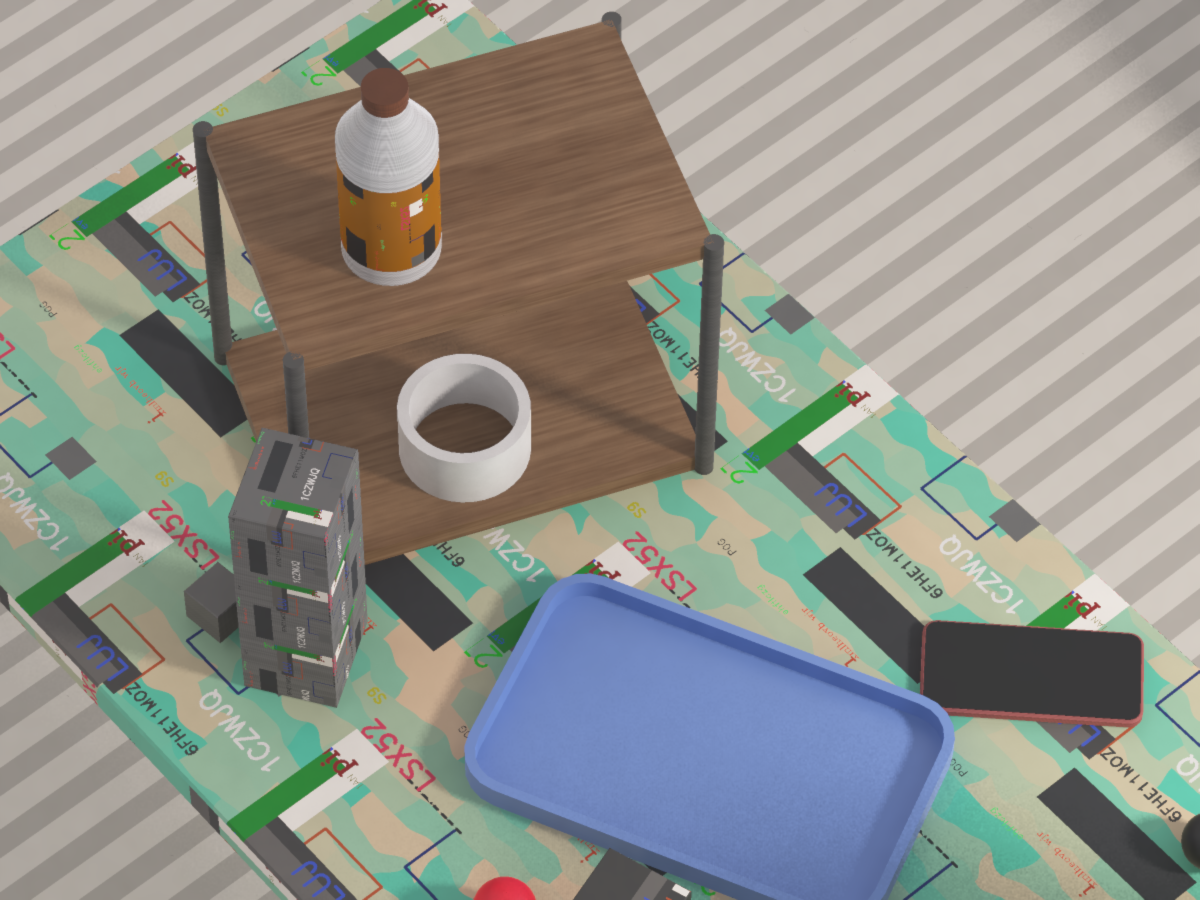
What's the real length of the phone, longest dimension? (Unit: cm)
Answer: about 15 centimeters
What's the as-the-crow-flies distance from the tray located at (707, 748) to the phone located at (1033, 673)? (Unit: cm)
Answer: about 23 centimeters
Quick check: width of the bottle? (Unit: cm)
Answer: about 7 centimeters
